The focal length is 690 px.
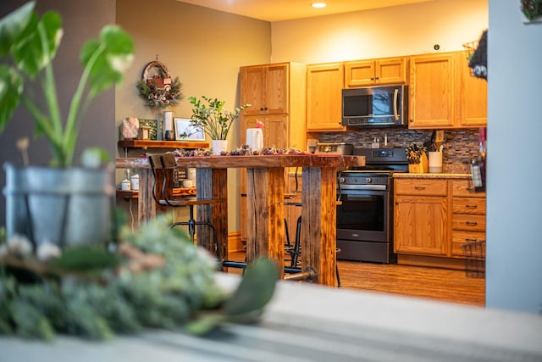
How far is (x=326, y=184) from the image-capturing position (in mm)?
4375

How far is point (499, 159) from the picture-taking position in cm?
284

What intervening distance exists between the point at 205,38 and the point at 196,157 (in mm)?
3533

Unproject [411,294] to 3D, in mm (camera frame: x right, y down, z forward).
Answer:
(1076, 871, 5328)

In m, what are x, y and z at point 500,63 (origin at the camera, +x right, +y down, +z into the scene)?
(0.93, -0.48, 2.83)

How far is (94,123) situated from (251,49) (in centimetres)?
544

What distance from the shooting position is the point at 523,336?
856 mm

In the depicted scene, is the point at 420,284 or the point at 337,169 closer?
the point at 337,169

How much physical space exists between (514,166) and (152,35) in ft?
16.4

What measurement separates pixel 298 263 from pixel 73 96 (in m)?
4.19

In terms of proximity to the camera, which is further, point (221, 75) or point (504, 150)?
point (221, 75)

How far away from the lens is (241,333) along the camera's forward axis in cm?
88

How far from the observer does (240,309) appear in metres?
0.90

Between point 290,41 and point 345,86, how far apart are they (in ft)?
3.74

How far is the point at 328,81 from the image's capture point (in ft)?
25.2

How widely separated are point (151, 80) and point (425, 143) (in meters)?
2.92

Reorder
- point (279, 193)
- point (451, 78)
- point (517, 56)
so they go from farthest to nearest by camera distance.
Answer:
point (451, 78) → point (279, 193) → point (517, 56)

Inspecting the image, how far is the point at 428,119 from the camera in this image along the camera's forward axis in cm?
705

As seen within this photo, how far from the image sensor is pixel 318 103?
7.77m

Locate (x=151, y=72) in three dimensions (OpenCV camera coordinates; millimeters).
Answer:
(-1210, -1094, 7008)

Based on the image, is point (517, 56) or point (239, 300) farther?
point (517, 56)

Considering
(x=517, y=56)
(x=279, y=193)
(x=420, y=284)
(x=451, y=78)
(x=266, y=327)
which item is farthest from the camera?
(x=451, y=78)

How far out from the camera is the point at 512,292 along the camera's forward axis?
9.37 ft
